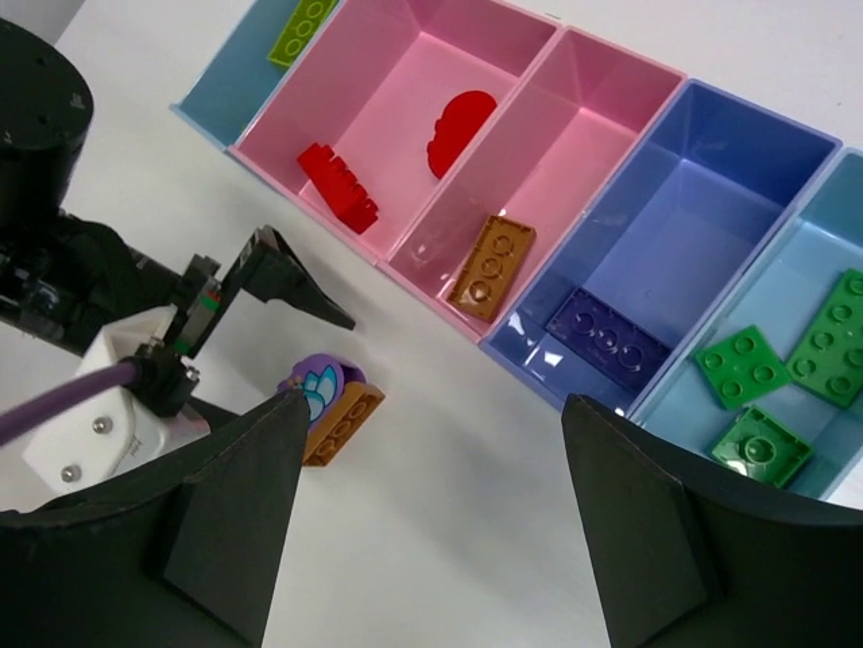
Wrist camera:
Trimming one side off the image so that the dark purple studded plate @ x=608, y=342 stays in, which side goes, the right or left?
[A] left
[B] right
[A] left
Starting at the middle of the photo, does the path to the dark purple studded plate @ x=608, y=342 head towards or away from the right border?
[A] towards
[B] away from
[A] towards
